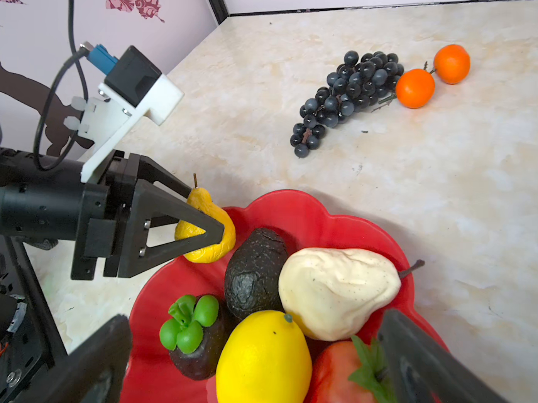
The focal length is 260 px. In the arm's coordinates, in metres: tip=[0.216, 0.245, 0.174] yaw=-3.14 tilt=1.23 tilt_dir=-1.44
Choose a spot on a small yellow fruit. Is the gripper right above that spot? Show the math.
Small yellow fruit: pixel (264, 367)
Where the gripper would land: (315, 377)
Gap right in the picture ≈ -0.029 m
Gap up in the picture ≈ 0.003 m
Picture right, in the arm's axes = (cos(yaw), sin(yaw)) = (cos(-3.14), sin(-3.14)) = (-1.000, -0.002)
Picture up, in the arm's axes = (-sin(yaw), cos(yaw)) = (0.002, -1.000)
Move = gap right * picture right + gap up * picture up = -0.029 * (-1.000, -0.002) + 0.003 * (0.002, -1.000) = (0.029, -0.003) m
New position = tip + move = (0.216, 0.245) + (0.029, -0.003) = (0.245, 0.242) m
Length of the move = sqrt(0.029^2 + (-0.003)^2) = 0.029 m
Lined up (within 0.02 m)? 0.029 >= 0.02, so no
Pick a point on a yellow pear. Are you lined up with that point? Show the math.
Yellow pear: pixel (212, 253)
Where the gripper would land: (315, 377)
Gap right in the picture ≈ -0.076 m
Gap up in the picture ≈ 0.085 m
Picture right, in the arm's axes = (cos(yaw), sin(yaw)) = (cos(-3.14), sin(-3.14)) = (-1.000, -0.002)
Picture up, in the arm's axes = (-sin(yaw), cos(yaw)) = (0.002, -1.000)
Move = gap right * picture right + gap up * picture up = -0.076 * (-1.000, -0.002) + 0.085 * (0.002, -1.000) = (0.076, -0.085) m
New position = tip + move = (0.216, 0.245) + (0.076, -0.085) = (0.292, 0.160) m
Length of the move = sqrt(0.076^2 + (-0.085)^2) = 0.114 m
Lined up (within 0.02 m)? 0.114 >= 0.02, so no
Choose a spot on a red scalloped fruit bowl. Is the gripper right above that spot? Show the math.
Red scalloped fruit bowl: pixel (161, 394)
Where the gripper would land: (315, 377)
Gap right in the picture ≈ -0.139 m
Gap up in the picture ≈ -0.004 m
Picture right, in the arm's axes = (cos(yaw), sin(yaw)) = (cos(-3.14), sin(-3.14)) = (-1.000, -0.002)
Picture up, in the arm's axes = (-sin(yaw), cos(yaw)) = (0.002, -1.000)
Move = gap right * picture right + gap up * picture up = -0.139 * (-1.000, -0.002) + (-0.004) * (0.002, -1.000) = (0.139, 0.004) m
New position = tip + move = (0.216, 0.245) + (0.139, 0.004) = (0.355, 0.249) m
Length of the move = sqrt(0.139^2 + 0.004^2) = 0.139 m
Lined up (within 0.02 m)? 0.139 >= 0.02, so no
